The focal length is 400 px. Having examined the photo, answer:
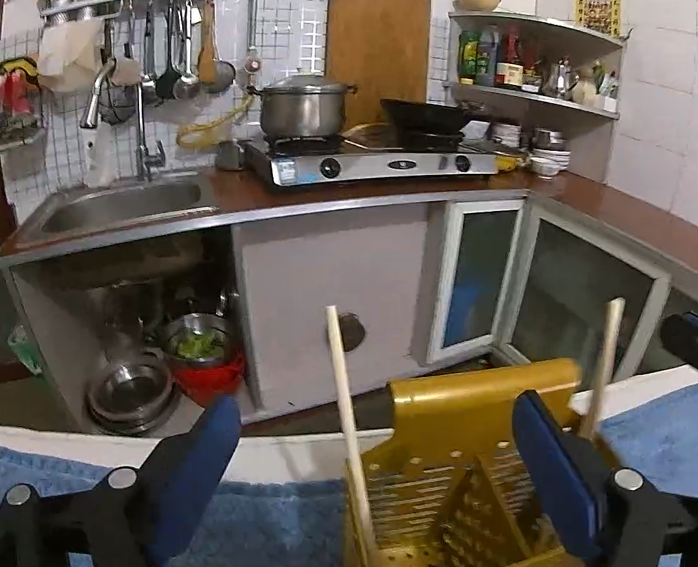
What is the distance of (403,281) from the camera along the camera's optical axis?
124.3cm

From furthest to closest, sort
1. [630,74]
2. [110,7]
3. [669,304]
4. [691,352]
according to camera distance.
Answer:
[630,74]
[110,7]
[669,304]
[691,352]

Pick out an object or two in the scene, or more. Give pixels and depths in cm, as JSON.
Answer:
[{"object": "white table", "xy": [269, 467], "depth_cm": 31.3}, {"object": "yellow perforated utensil holder", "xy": [458, 536], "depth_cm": 22.1}]

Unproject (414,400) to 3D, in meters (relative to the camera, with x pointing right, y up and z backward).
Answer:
(0.029, -0.052, -0.174)

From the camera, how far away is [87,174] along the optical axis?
1.10m

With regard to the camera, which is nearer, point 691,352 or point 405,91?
point 691,352

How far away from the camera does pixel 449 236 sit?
1.15 metres

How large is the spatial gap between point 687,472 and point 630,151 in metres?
1.48

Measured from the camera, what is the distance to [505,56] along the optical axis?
1329 mm

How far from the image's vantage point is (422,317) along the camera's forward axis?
1323mm

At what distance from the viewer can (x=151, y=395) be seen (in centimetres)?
106.3

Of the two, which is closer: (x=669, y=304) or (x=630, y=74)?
(x=669, y=304)

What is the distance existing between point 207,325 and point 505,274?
100.1 cm

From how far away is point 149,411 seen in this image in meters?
0.98

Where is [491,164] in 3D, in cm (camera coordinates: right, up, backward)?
(44.7, 37.9, -118.0)

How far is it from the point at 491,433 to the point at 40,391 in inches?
65.86

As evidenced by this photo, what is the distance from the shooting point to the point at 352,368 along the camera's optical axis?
4.368ft

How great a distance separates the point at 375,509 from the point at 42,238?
940 mm
